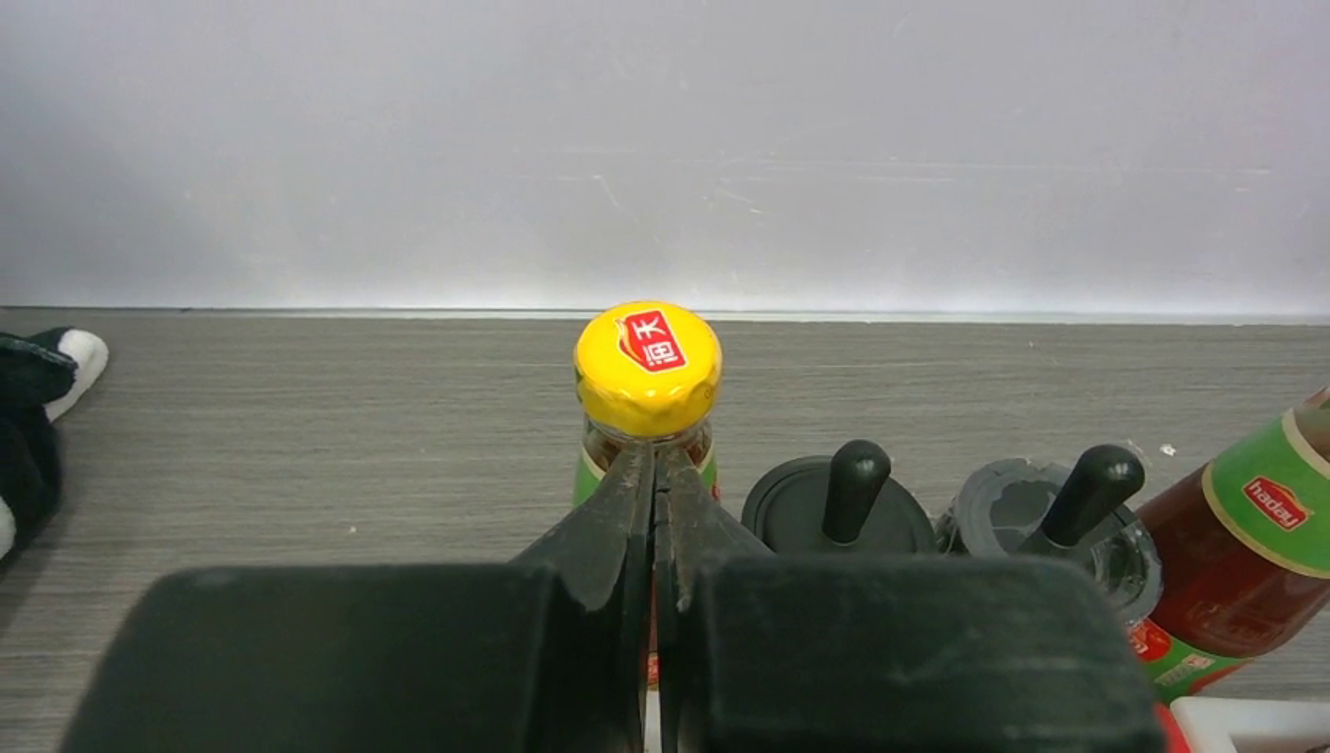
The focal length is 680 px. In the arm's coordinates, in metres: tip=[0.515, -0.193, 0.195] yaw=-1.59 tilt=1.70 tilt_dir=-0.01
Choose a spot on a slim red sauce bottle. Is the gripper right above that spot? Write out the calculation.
Slim red sauce bottle: at (1239, 518)
Going straight down, the gripper lands at: (653, 461)
Offset right in the image ≈ 0.168 m
Offset up in the image ≈ 0.016 m (measured parallel to the ground, though from here the point appears below the landing spot)
Image right, in the arm's axes = (cos(yaw), sin(yaw)) = (cos(-1.59), sin(-1.59)) = (-0.019, -1.000)
Image up, in the arm's axes = (-sin(yaw), cos(yaw)) = (1.000, -0.019)
Move = offset right × image right + offset up × image up = 0.168 × (-0.019, -1.000) + 0.016 × (1.000, -0.019) = (0.013, -0.168) m
Goal = tip + move = (0.515, -0.193) + (0.013, -0.168) = (0.528, -0.361) m
Distance to move = √(0.013² + (-0.168)²) = 0.169 m
Lined up (within 0.02 m)? 0.169 ≥ 0.02, so no
